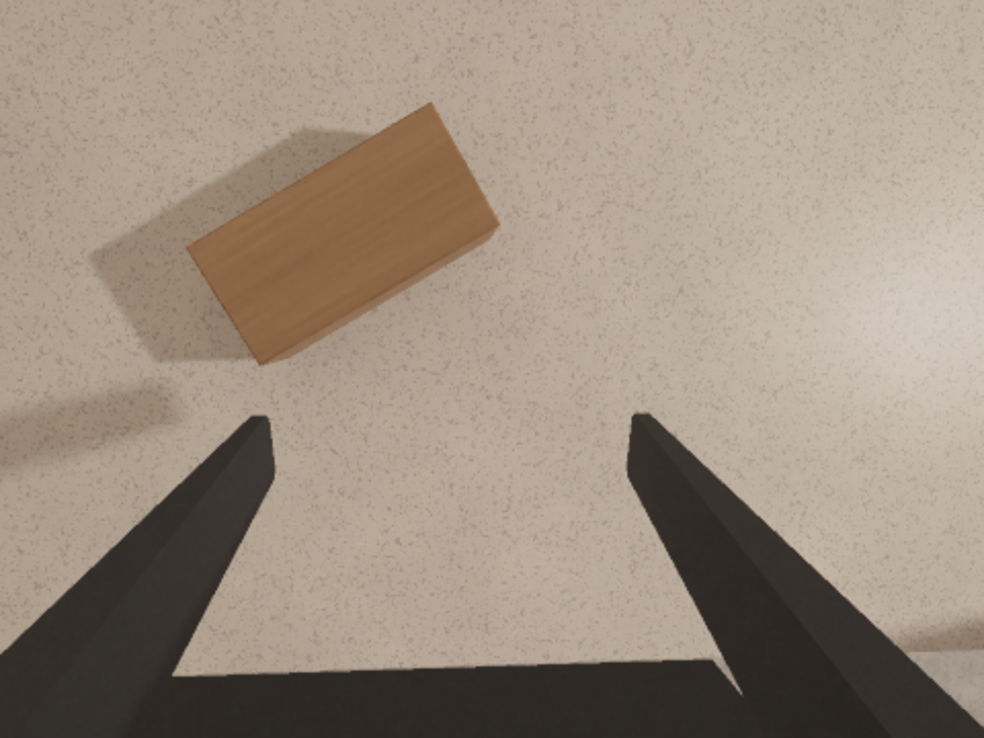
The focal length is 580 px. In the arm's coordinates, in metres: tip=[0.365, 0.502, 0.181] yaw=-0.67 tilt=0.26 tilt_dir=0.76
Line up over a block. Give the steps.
Block: pixel (345, 236)
Where the gripper would land: (441, 384)
Gap right in the image ≈ -0.028 m
Gap up in the image ≈ 0.048 m
Image right, in the arm's axes = (cos(yaw), sin(yaw)) = (cos(-0.67), sin(-0.67)) = (0.784, -0.621)
Image up, in the arm's axes = (-sin(yaw), cos(yaw)) = (0.621, 0.784)
Move = gap right · image right + gap up · image up = -0.028 · (0.784, -0.621) + 0.048 · (0.621, 0.784) = (0.008, 0.055) m
New position = tip + move = (0.365, 0.502) + (0.008, 0.055) = (0.373, 0.557) m
Distance to move = √(0.008² + 0.055²) = 0.056 m
Lined up to begin with (within 0.02 m)? 0.056 ≥ 0.02, so no
